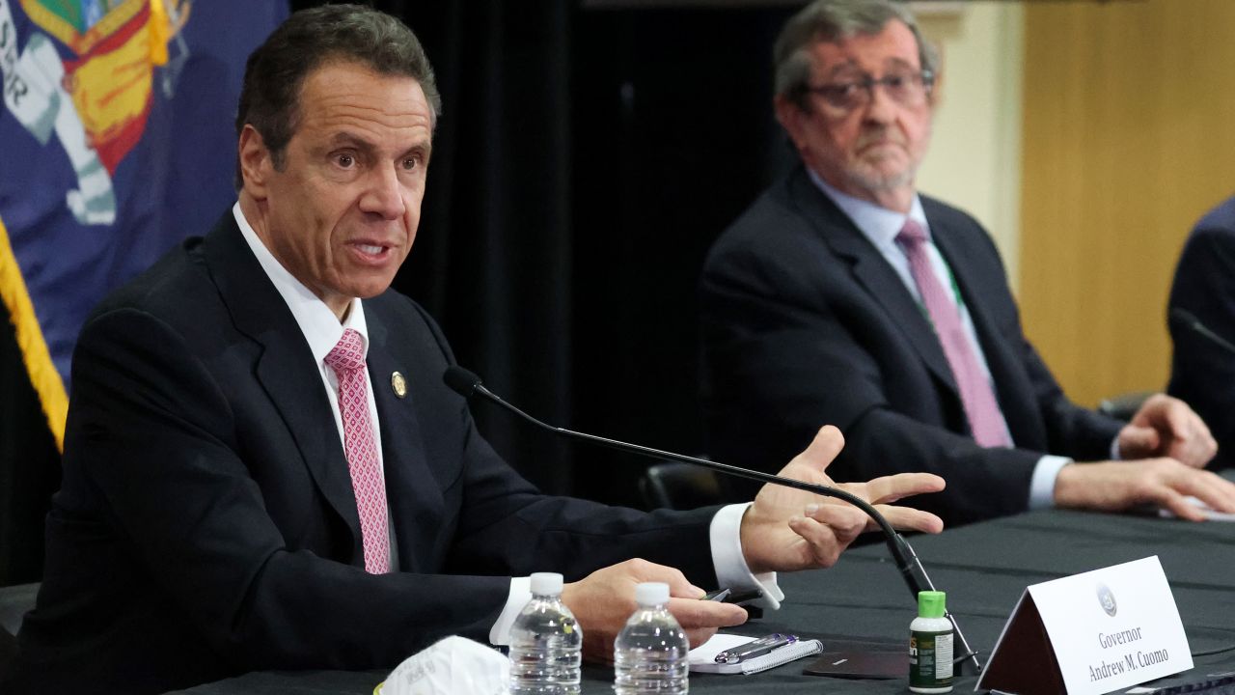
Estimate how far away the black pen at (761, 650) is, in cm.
597.9
